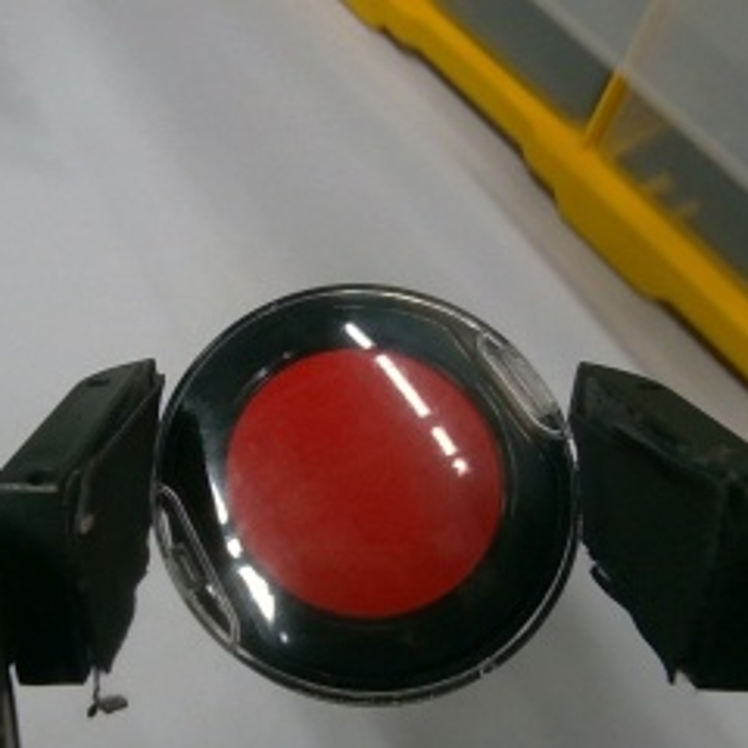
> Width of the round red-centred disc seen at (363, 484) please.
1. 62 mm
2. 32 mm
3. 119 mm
2
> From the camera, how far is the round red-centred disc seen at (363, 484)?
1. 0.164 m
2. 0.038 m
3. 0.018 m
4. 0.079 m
4
